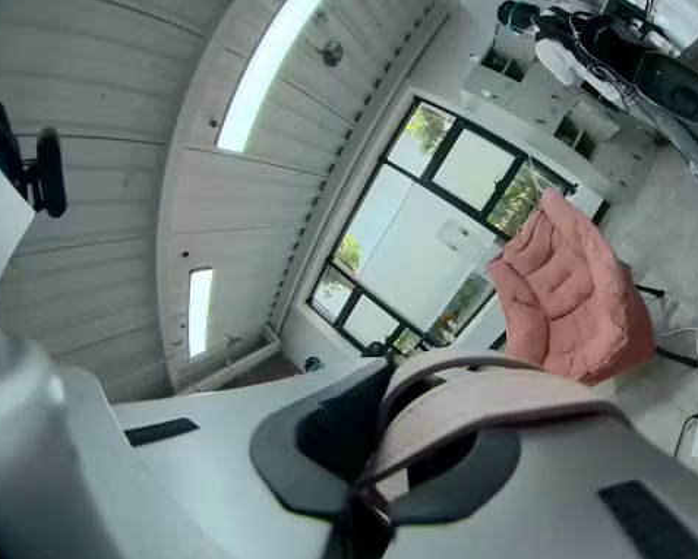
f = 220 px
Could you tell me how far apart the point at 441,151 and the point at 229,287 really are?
About 315cm.

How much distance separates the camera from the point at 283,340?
About 427cm.

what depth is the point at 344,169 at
About 261cm.

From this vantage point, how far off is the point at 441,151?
About 227cm.

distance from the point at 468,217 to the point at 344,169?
About 167cm.

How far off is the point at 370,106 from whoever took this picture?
About 222cm.

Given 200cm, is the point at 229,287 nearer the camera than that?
No.

